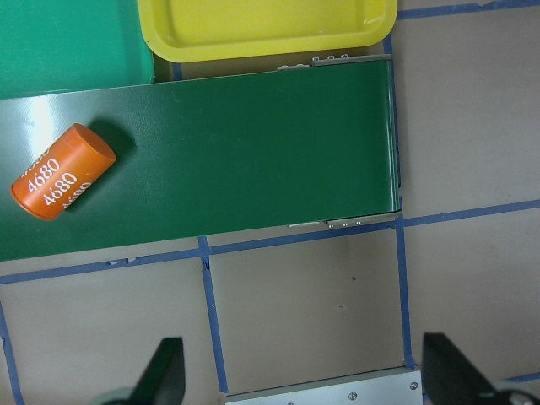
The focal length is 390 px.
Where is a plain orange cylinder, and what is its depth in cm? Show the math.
Pixel: (79, 156)
Edge pixels: (26, 209), (99, 136)
Apparent size = sqrt((99 - 26)^2 + (209 - 136)^2) = 103 px
Actual size ≈ 9.0 cm
Depth = focal length * actual size / apparent size = 390 * 9.0 / 103 = 34.1 cm
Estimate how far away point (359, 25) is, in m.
0.43
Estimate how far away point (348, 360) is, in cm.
49.8
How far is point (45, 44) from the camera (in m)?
0.41
